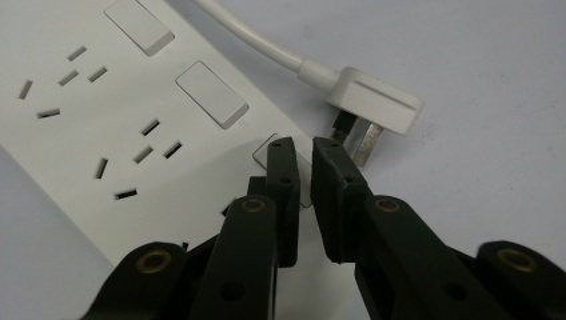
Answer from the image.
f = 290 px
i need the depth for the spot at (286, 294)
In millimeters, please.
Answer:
92 mm
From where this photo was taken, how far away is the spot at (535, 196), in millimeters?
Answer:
146 mm
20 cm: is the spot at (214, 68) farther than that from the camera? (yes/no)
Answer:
no
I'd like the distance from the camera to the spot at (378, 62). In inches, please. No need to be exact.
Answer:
6 in
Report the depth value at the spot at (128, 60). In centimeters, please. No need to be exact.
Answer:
12 cm
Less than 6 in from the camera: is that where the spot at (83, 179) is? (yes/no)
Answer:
yes
